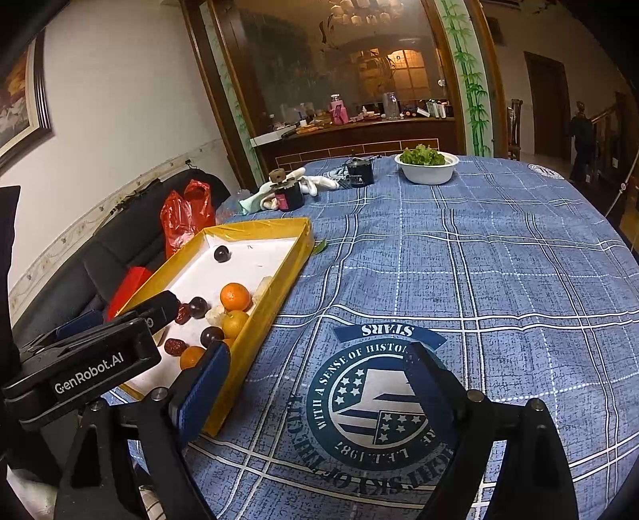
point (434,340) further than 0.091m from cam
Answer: Yes
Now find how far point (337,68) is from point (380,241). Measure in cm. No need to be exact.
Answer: From point (380,241) to point (337,68) it is 136cm.
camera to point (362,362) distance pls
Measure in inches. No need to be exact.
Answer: Along the camera's viewing axis, point (362,362) is 8in out.
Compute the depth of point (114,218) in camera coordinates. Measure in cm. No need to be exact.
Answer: The z-distance from the camera to point (114,218) is 97cm.
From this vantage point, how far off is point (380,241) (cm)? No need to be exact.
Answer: In camera coordinates, point (380,241) has a depth of 33cm.
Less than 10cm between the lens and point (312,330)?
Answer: No
